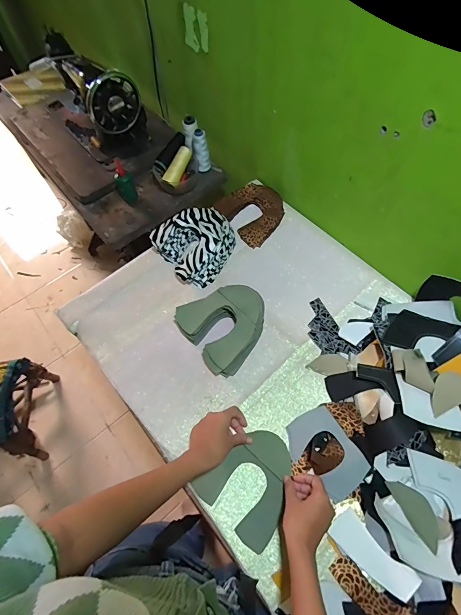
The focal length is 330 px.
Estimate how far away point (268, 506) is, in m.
0.574
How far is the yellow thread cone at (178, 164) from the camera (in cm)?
89.4
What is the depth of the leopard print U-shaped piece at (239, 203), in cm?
85.7
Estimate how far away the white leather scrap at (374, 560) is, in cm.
50.8
